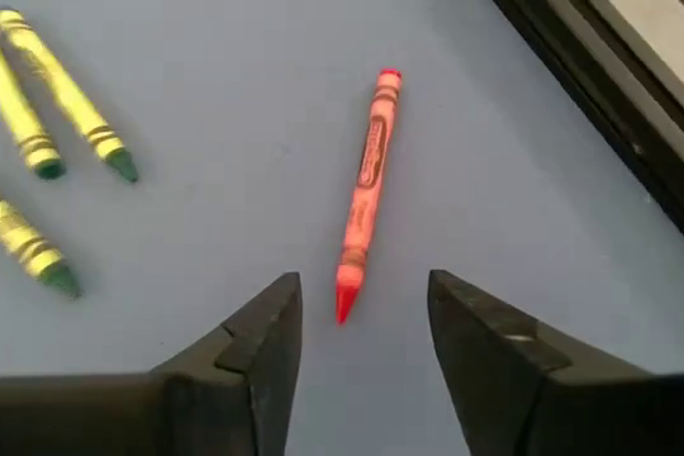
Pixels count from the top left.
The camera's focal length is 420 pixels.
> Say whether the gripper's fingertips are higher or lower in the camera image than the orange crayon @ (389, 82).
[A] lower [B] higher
A
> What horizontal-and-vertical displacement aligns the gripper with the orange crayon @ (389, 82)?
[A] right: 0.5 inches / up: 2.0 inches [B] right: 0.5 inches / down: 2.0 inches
A
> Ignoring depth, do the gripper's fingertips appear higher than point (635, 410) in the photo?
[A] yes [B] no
A
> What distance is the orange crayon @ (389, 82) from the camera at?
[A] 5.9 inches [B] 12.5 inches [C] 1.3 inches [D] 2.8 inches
A
